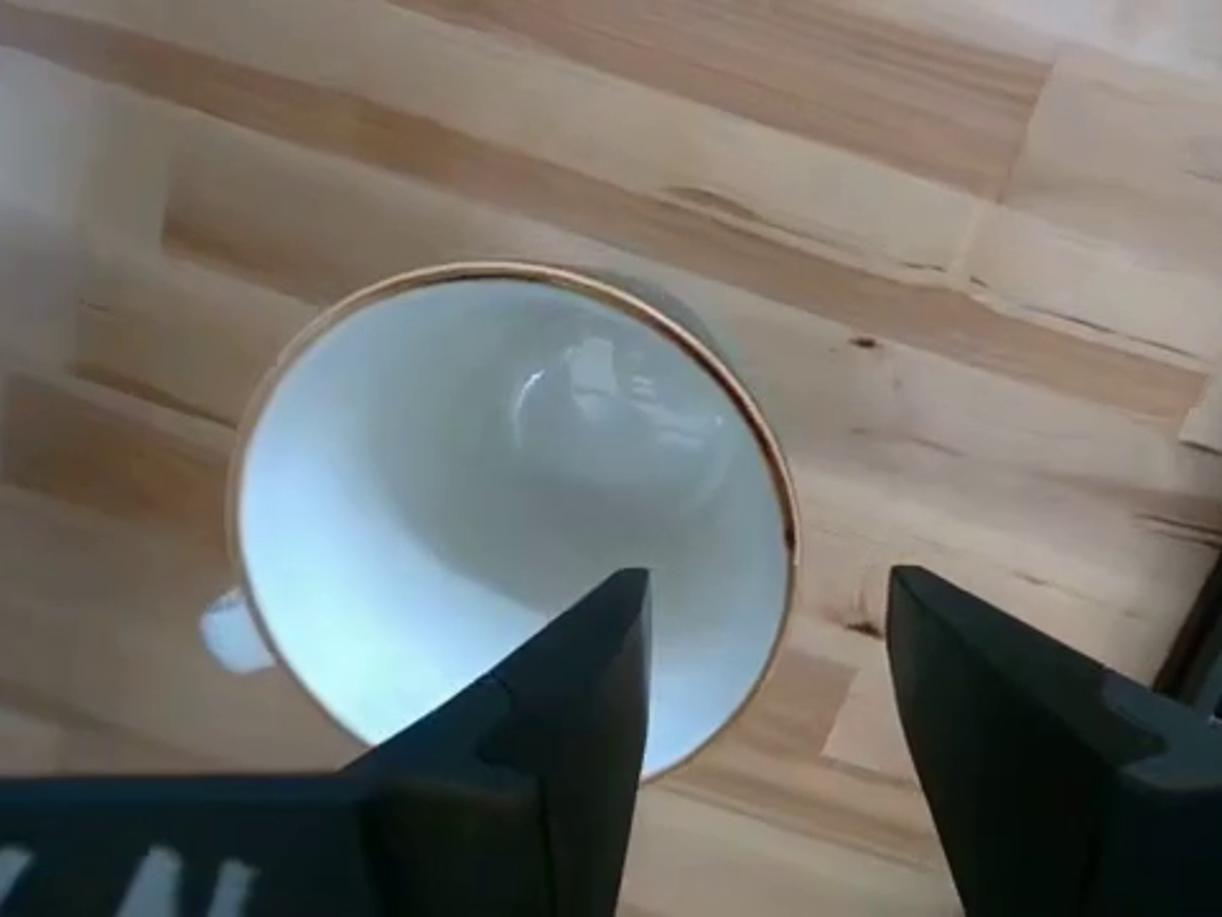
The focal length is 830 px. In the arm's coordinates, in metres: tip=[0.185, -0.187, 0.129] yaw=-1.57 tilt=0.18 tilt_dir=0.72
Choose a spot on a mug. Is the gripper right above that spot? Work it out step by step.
Mug: at (507, 441)
Where the gripper would land: (796, 418)
Error right in the image ≈ -0.081 m
Error up in the image ≈ -0.005 m
Image right, in the arm's axes = (cos(yaw), sin(yaw)) = (cos(-1.57), sin(-1.57)) = (0.001, -1.000)
Image up, in the arm's axes = (-sin(yaw), cos(yaw)) = (1.000, 0.001)
Move = error right × image right + error up × image up = -0.081 × (0.001, -1.000) + (-0.005) × (1.000, 0.001) = (-0.005, 0.081) m
Goal = tip + move = (0.185, -0.187) + (-0.005, 0.081) = (0.180, -0.106) m
Length of the move = √((-0.005)² + 0.081²) = 0.081 m
Lined up (within 0.02 m)? 0.081 ≥ 0.02, so no
